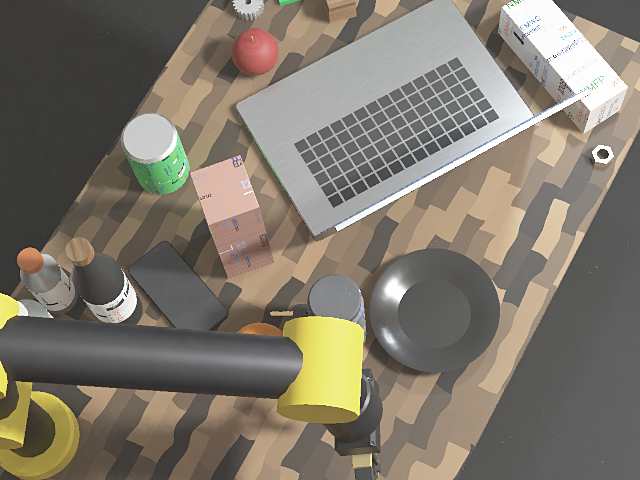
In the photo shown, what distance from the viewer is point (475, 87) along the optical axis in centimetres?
171.4

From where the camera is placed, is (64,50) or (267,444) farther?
(64,50)

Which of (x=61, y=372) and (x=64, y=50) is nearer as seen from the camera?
(x=61, y=372)

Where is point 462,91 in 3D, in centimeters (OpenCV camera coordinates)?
(19.8, -20.7, 171.2)

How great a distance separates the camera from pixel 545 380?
2.260 metres

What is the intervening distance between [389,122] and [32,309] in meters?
0.547

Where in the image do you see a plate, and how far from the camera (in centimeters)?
(434,310), 160.8 centimeters

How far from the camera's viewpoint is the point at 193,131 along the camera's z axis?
172.9cm

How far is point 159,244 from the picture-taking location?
166.1cm

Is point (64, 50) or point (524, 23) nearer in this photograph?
point (524, 23)

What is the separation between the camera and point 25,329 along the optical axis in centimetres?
116.1

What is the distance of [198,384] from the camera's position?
3.926 feet

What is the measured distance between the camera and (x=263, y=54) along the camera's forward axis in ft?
5.593

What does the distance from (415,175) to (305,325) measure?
0.497m

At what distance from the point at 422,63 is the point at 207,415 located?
0.576 metres

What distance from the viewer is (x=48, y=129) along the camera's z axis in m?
2.510

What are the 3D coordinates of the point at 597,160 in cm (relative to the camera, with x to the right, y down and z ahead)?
(37.5, -10.7, 166.1)

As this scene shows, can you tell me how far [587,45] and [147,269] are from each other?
666 millimetres
